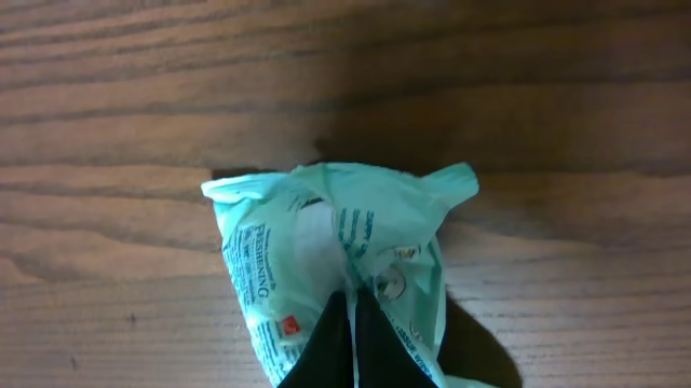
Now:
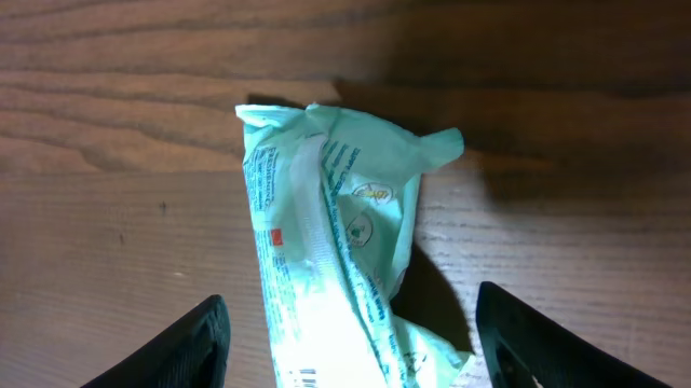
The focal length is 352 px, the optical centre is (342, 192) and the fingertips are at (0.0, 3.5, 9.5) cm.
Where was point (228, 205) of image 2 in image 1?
[218, 312]
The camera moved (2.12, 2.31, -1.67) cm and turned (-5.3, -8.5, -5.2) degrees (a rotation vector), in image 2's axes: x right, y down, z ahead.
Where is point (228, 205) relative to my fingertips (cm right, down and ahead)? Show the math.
In image 1: (218, 312)
Lens distortion: small
Without the rotation = (218, 312) rotated by (5.3, 8.5, 5.2) degrees = (268, 264)
Disparity in y = 264 - 205 = 59 px
Pixels from centre = 264 - 192 = 72 px
Depth = (focal length × move down - pixels from centre × move ahead) / disparity = (352 × 2.31 - 72 × (-1.67)) / 59 = (813.12 - (-120.24)) / 59 = 933.36 / 59 = 15.8 cm
Right of the camera = (x - centre x) × depth / focal length = (228 - 342) × 15.8 / 352 = -5.1 cm
Down from the camera = (y - centre y) × depth / focal length = (205 - 192) × 15.8 / 352 = 0.6 cm
Offset = (right, down, depth) - fingertips = (-5.1, 0.6, 15.8) - (0.0, 3.5, 9.5) = (-5.1, -2.9, 6.3) cm
Between the fingers? no
